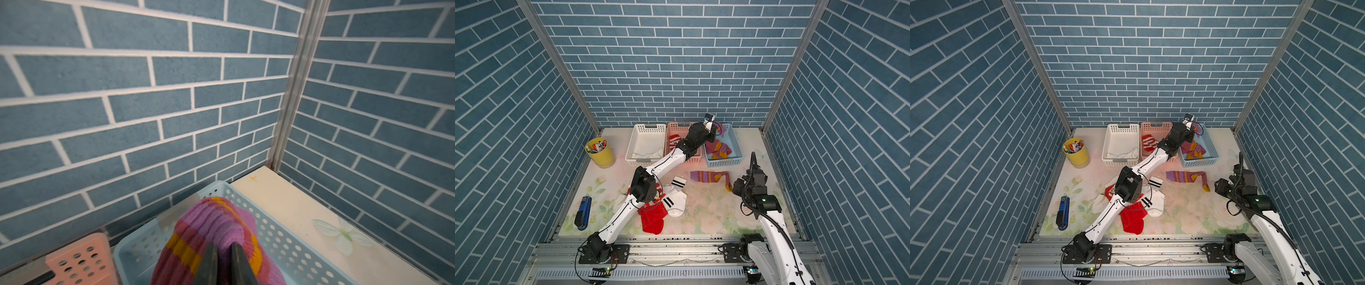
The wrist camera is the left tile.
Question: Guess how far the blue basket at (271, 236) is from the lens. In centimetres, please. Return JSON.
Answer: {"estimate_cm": 27.5}

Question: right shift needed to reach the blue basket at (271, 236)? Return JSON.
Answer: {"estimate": true}

